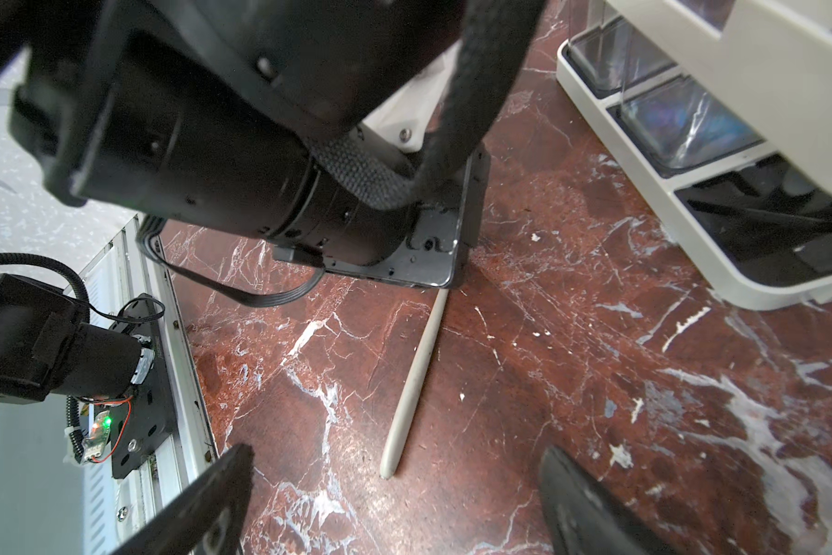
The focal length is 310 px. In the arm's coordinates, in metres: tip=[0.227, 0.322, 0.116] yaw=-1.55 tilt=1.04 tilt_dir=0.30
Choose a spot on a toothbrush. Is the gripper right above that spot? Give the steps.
Toothbrush: at (413, 379)
Spot straight below the gripper: (472, 464)
Error right in the picture ≈ -0.034 m
Error up in the picture ≈ 0.047 m
Picture right, in the arm's axes = (cos(yaw), sin(yaw)) = (cos(-1.55), sin(-1.55)) = (0.021, -1.000)
Picture up, in the arm's axes = (-sin(yaw), cos(yaw)) = (1.000, 0.021)
Move = error right · picture right + error up · picture up = -0.034 · (0.021, -1.000) + 0.047 · (1.000, 0.021) = (0.046, 0.035) m
Target = tip + move = (0.227, 0.322) + (0.046, 0.035) = (0.273, 0.357) m
Length of the move = √(0.046² + 0.035²) = 0.058 m
Lined up (within 0.02 m)? 0.058 ≥ 0.02, so no
